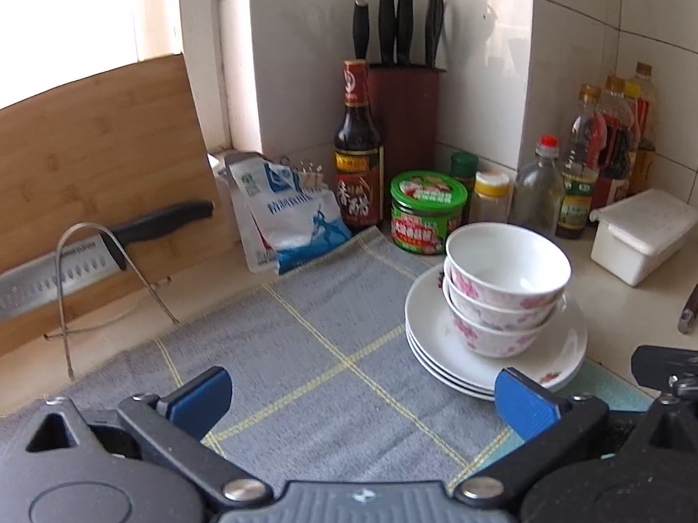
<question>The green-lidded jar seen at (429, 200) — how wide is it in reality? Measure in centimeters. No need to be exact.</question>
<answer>around 9 centimeters</answer>
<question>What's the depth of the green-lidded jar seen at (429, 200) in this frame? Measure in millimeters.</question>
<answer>around 510 millimeters</answer>
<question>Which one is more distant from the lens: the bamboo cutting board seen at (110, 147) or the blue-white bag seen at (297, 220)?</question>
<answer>the blue-white bag</answer>
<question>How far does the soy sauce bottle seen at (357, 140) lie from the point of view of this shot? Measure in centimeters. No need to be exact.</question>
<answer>around 52 centimeters</answer>
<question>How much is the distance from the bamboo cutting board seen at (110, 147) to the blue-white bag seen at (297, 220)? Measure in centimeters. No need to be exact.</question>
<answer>around 25 centimeters</answer>
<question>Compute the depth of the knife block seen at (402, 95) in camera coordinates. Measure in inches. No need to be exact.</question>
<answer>around 21 inches</answer>
